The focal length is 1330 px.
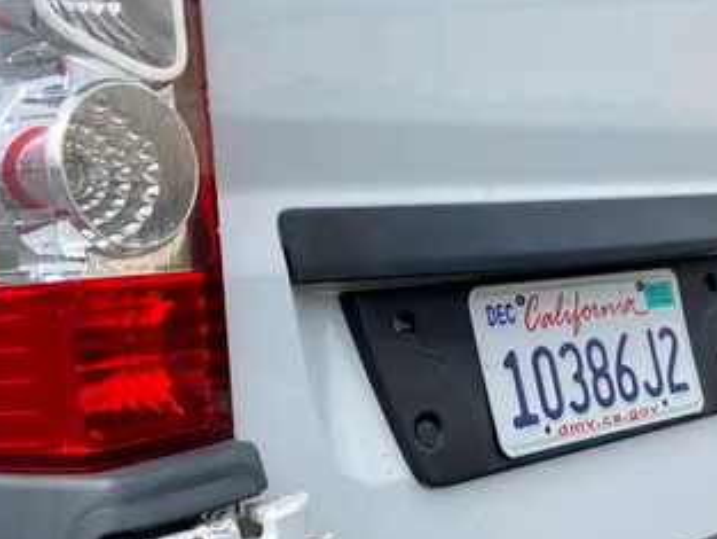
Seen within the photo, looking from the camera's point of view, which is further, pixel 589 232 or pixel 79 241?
pixel 589 232

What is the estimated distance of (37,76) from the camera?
4.01 feet

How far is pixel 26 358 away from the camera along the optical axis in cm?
123

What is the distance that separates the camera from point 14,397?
1.24 m

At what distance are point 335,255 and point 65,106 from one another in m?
0.35

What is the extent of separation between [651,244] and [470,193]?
13.1 inches

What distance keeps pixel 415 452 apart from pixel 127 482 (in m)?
0.44

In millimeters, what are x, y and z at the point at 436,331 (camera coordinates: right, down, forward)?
(93, 74, 1586)

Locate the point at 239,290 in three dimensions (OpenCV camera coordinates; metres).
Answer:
(-0.12, 0.02, 1.37)

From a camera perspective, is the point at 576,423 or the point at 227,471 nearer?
the point at 227,471

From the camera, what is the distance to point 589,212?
1.72 m

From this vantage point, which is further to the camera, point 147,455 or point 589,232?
point 589,232

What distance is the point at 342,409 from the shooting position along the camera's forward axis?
1.49m

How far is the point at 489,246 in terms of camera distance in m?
1.59

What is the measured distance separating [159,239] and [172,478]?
0.22 m

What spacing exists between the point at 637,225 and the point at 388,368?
1.51 feet

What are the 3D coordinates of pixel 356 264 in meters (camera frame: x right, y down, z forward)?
(0.00, 0.00, 1.46)

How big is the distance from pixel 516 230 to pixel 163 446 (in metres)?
0.56

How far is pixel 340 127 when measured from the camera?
57.7 inches

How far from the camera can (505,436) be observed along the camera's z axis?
5.39ft

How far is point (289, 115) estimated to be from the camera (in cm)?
142
